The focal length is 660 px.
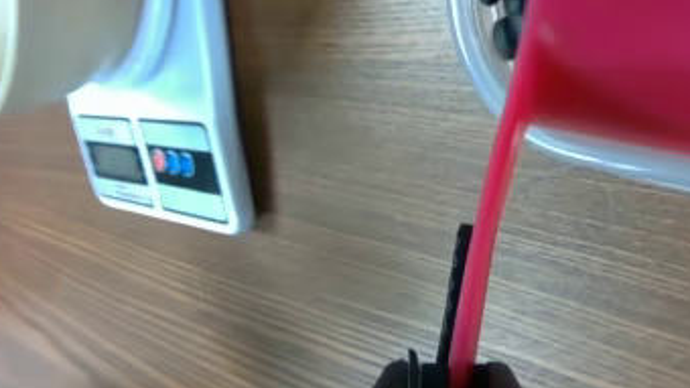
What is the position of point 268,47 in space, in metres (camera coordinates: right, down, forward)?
(-0.036, -0.072, 0.329)

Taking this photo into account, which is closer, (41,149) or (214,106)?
(214,106)

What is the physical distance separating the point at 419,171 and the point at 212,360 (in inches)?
9.12

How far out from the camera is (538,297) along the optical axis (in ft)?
0.825

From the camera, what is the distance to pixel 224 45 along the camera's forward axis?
336mm

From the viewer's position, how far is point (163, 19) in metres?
0.325

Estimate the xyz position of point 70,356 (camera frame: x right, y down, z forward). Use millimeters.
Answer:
(-232, 138, 617)

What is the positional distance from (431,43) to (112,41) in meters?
0.151

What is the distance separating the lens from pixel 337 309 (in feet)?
1.119

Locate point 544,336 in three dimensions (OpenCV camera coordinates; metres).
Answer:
(0.079, 0.056, 0.254)

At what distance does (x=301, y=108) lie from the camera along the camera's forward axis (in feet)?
1.060

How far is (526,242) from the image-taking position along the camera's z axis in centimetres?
24.9

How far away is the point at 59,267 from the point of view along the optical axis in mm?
582

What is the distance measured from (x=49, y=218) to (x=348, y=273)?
1.118 feet

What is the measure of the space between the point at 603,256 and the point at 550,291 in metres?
0.028

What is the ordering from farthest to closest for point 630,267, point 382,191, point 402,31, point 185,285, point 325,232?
point 185,285, point 325,232, point 382,191, point 402,31, point 630,267

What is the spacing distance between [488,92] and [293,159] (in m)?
0.188

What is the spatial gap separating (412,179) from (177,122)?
14.2 centimetres

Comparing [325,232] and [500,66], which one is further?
[325,232]

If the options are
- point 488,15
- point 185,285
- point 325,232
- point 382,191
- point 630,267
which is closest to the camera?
point 488,15

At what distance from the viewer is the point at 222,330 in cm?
42.5

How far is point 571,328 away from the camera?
24.4 cm

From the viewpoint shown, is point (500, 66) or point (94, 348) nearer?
point (500, 66)
